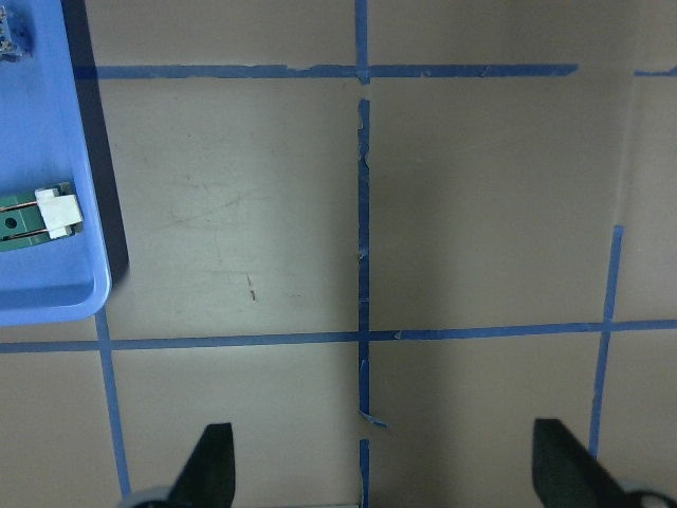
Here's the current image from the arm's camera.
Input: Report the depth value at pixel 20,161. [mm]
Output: Approx. 408 mm.
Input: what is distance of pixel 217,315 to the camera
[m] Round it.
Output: Approx. 0.45 m.
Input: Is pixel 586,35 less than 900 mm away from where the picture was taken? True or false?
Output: True.
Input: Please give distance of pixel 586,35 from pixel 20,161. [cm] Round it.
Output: Approx. 49 cm.
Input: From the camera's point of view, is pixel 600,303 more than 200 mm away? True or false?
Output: True.
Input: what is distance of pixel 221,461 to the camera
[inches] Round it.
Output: Approx. 5 in.
